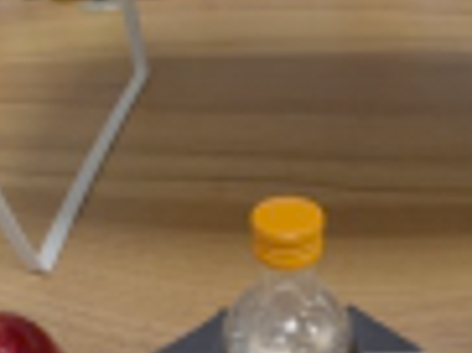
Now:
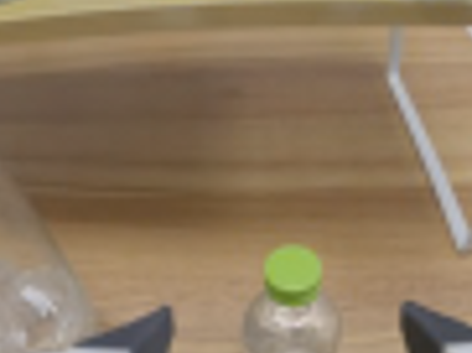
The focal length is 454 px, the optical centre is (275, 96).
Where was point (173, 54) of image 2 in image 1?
[447, 44]
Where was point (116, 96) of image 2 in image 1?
[420, 86]
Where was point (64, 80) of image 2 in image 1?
[336, 65]
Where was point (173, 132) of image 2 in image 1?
out of view
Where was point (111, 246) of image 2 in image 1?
out of view
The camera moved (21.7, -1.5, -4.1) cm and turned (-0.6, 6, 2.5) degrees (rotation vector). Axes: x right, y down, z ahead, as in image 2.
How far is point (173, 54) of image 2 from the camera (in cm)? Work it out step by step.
Match in image 1: (447, 44)
Lens distortion: too large to triangulate
Depth: about 45.1 cm
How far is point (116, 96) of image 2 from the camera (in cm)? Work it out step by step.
Match in image 1: (420, 86)
Lens distortion: too large to triangulate
Depth: about 39.0 cm
